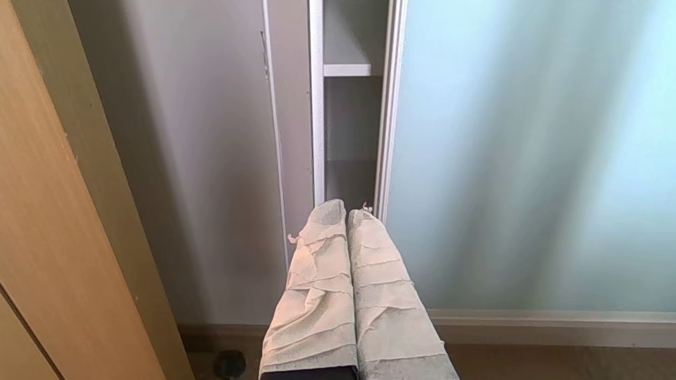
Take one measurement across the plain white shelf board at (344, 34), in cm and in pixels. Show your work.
True size ~ 7.5 cm
Endpoints: (323, 34), (385, 34)
Apparent size = 385 - 323 = 62 px
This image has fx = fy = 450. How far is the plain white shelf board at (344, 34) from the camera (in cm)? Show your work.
Depth = focal length * true size / apparent size = 450 * 7.5 / 62 = 54.4 cm
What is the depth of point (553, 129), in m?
0.613
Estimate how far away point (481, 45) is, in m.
0.545
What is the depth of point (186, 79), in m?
0.563
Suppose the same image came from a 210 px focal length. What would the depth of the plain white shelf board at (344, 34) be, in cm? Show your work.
Depth = focal length * true size / apparent size = 210 * 7.5 / 62 = 25.4 cm
